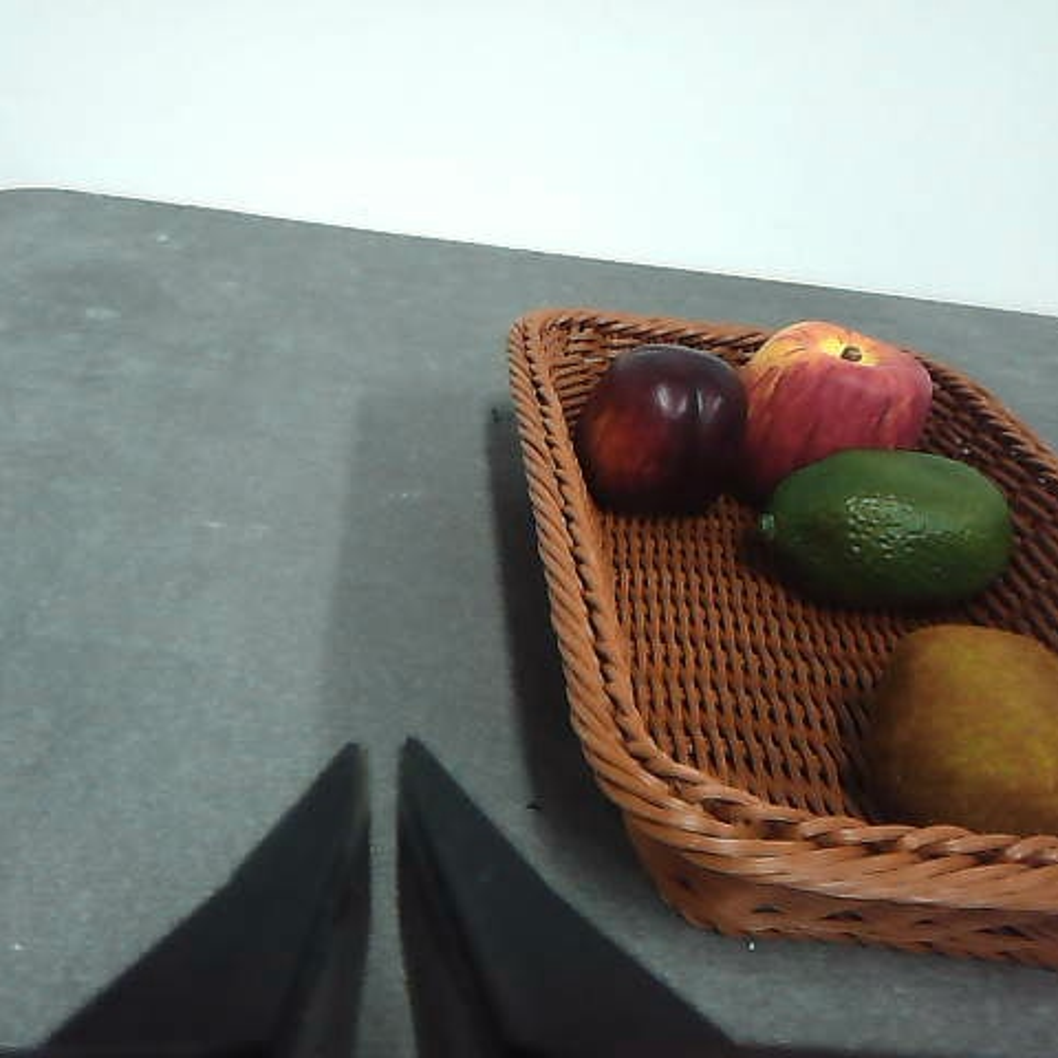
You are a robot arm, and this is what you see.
Prompt: Is the breadth of the green fruit at <889, 525> smaller than 3 centimetres? Yes or no?
Response: no

Prompt: At what distance from the camera does the wicker basket at <635, 726> appear? Give it in centimeters.
Response: 21.4 centimetres

Prompt: How far is the apple at <834, 393> from me, looking through this camera? Give it in centimeters.
Response: 36.6 centimetres

